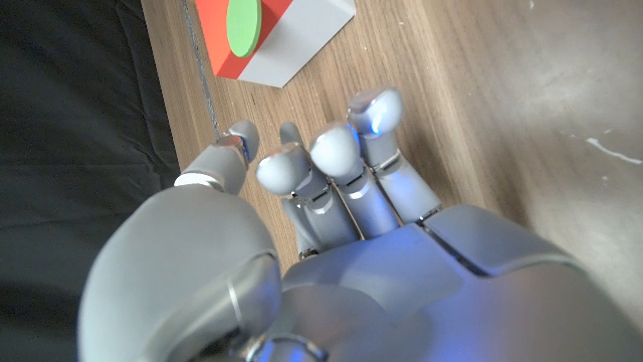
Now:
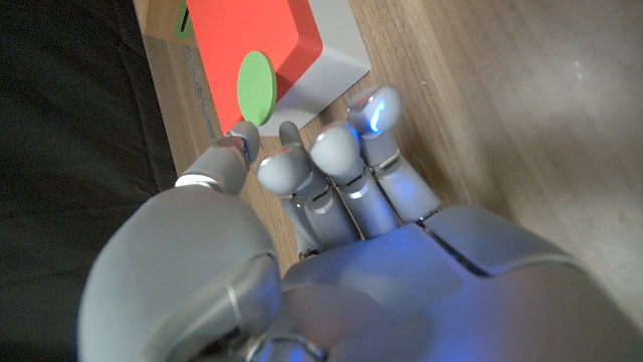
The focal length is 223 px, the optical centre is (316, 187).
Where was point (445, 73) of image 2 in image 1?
[422, 13]
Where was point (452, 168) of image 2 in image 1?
[423, 106]
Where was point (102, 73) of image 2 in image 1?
[99, 30]
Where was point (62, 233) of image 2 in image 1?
[59, 185]
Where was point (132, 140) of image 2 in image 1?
[128, 100]
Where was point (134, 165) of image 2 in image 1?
[130, 125]
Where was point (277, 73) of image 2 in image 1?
[263, 3]
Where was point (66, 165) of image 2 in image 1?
[63, 119]
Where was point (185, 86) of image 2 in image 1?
[182, 46]
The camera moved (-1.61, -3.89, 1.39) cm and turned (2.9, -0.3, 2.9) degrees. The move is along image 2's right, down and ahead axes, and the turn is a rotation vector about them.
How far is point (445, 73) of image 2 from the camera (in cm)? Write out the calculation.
Same point in image 1: (422, 13)
Lens distortion: small, but non-square pixels can throw off triangulation
Estimated depth ≈ 15.1 cm
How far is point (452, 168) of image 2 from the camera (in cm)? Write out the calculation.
Same point in image 1: (423, 106)
Lens distortion: small, but non-square pixels can throw off triangulation
Estimated depth ≈ 15.5 cm
